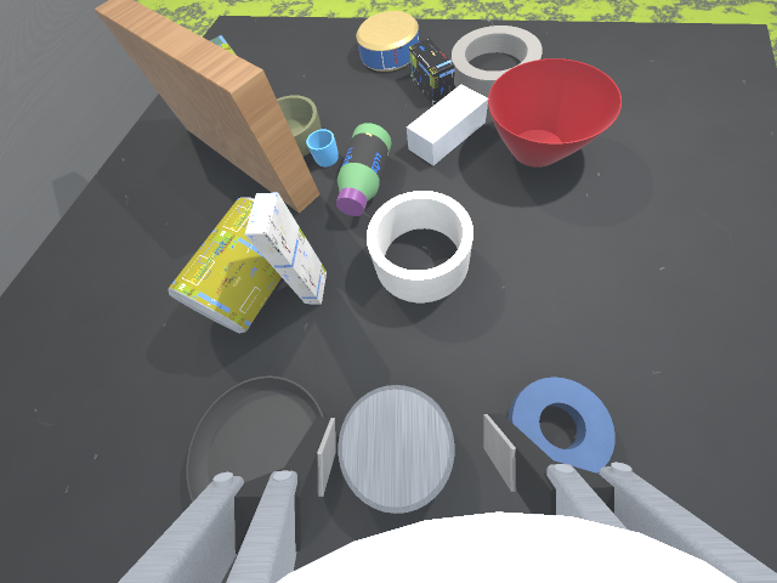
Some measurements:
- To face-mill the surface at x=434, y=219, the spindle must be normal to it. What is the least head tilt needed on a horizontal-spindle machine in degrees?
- ~0°
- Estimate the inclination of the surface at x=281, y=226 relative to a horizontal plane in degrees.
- ~90°
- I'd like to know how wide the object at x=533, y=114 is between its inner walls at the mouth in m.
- ~0.12 meters
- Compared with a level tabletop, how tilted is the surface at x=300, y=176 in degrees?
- ~90°
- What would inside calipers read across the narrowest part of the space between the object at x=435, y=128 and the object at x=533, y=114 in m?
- ~0.02 meters
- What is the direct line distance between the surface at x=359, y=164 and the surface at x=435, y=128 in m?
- ~0.10 meters
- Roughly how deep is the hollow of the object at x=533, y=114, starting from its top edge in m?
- ~0.06 meters
